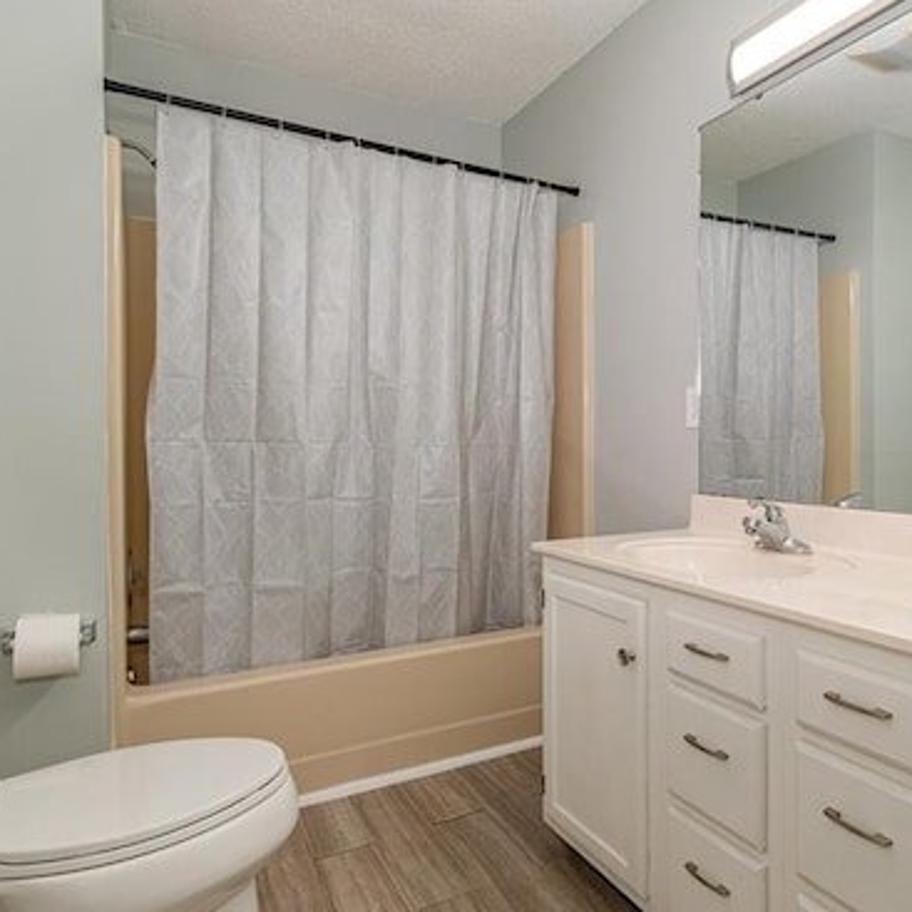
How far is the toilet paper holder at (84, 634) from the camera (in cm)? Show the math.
Endpoints: (0, 642), (97, 631)
Real size ≈ 21.6 cm
Size in the image = sqrt((97 - 0)^2 + (642 - 631)^2) = 98 px
Focal length ≈ 650 px
Depth = focal length * real size / size in the image = 650 * 21.6 / 98 = 143.3 cm
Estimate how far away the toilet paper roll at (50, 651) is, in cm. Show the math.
Endpoints: (7, 646), (82, 646)
Real size ≈ 15.6 cm
Size in the image = 82 - 7 = 75 px
Depth = focal length * real size / size in the image = 650 * 15.6 / 75 = 135.2 cm
